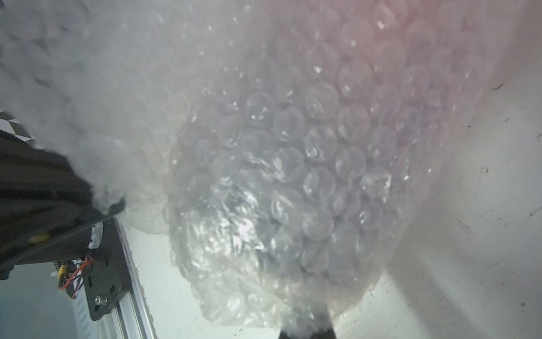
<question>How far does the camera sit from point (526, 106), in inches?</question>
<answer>4.2 in</answer>
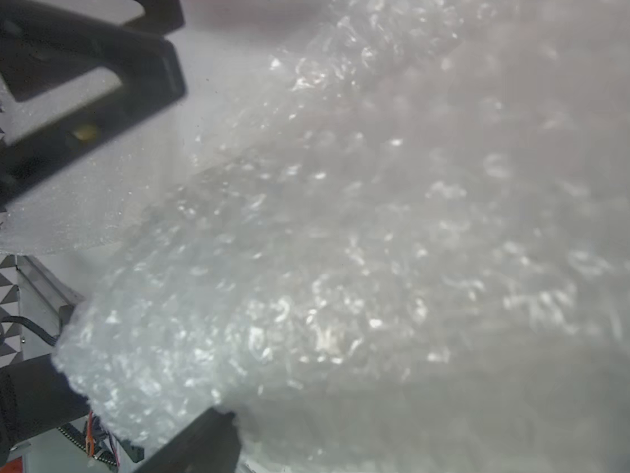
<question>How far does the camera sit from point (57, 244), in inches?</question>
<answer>17.2 in</answer>
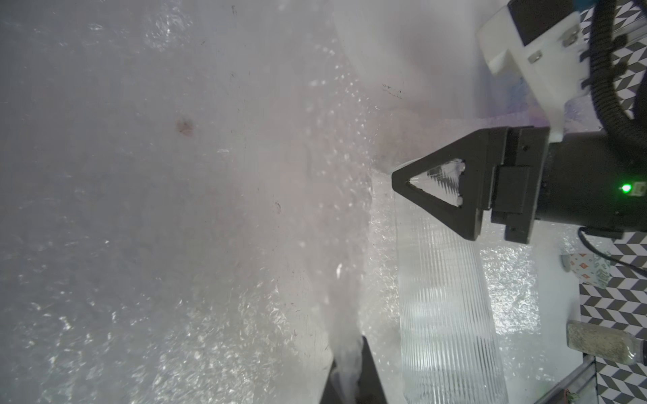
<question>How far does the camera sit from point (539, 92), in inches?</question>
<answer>5.6 in</answer>
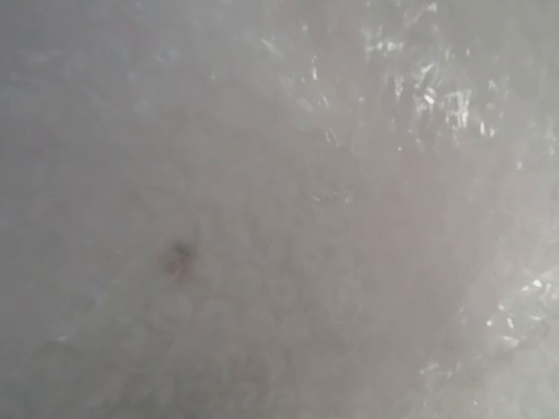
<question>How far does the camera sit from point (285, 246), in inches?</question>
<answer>4.1 in</answer>
